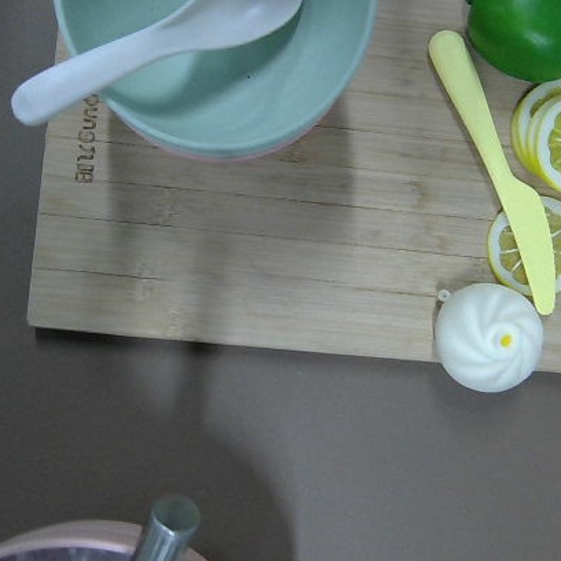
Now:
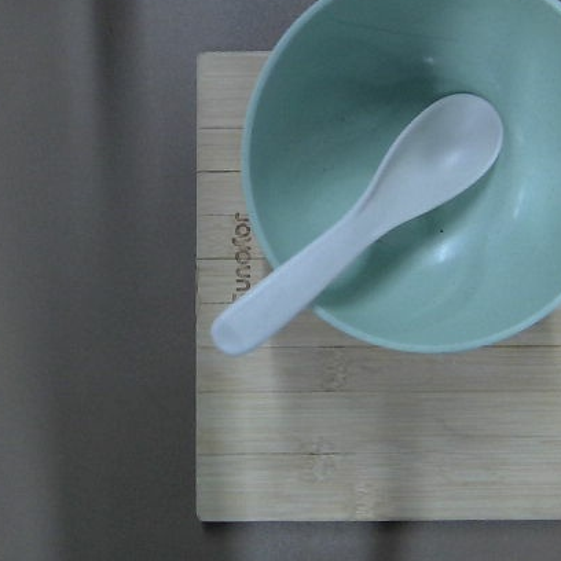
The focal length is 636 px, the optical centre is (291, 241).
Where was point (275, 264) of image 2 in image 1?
[75, 55]
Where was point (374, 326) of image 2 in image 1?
[164, 129]
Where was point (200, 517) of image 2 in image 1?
[29, 322]
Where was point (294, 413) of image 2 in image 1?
[123, 240]
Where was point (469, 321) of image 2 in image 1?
[246, 136]
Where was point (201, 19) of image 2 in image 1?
out of view
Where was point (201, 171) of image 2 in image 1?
hidden
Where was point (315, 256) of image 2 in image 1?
[110, 53]
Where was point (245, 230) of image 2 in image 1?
hidden
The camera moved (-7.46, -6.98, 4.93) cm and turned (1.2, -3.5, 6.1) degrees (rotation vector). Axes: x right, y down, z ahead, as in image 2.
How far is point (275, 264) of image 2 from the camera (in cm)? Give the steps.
In image 1: (75, 55)
Lens distortion: small
Without the rotation = (75, 55) rotated by (-1.2, 3.5, -6.1) degrees = (101, 94)
Disparity in x = 101 - 275 = -174 px
Pixels from centre = 101 - 291 = -190 px
Depth = (focal length * move right - pixels from centre * move ahead) / disparity = (636 * (-7.46) - (-190) * 4.93) / (-174) = (-4744.56 - (-936.7)) / (-174) = -3807.86 / (-174) = 21.9 cm
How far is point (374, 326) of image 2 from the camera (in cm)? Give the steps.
In image 1: (164, 129)
Lens distortion: small
Without the rotation = (164, 129) rotated by (-1.2, 3.5, -6.1) degrees = (194, 156)
Disparity in x = 194 - 374 = -180 px
Pixels from centre = 194 - 291 = -97 px
Depth = (focal length * move right - pixels from centre * move ahead) / disparity = (636 * (-7.46) - (-97) * 4.93) / (-180) = (-4744.56 - (-478.21)) / (-180) = -4266.35 / (-180) = 23.7 cm
